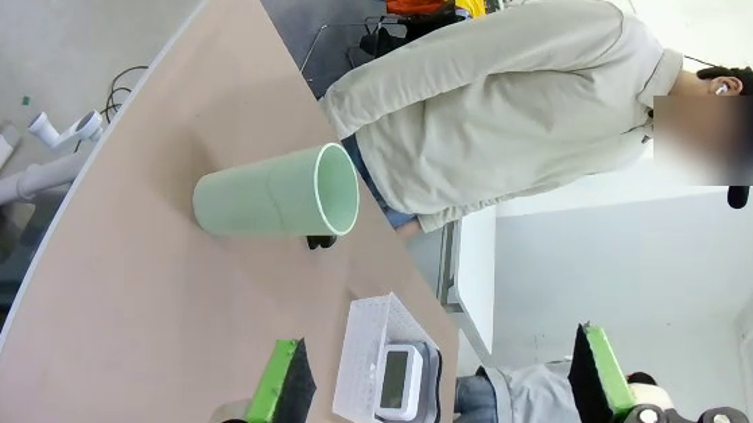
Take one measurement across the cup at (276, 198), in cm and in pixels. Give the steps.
Physical size ≈ 7.3 cm
Endpoints: (276, 158), (276, 233)
Size in pixels = 233 - 158 = 75 px
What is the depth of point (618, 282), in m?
2.884
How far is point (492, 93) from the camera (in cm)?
90.6
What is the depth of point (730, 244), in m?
2.408
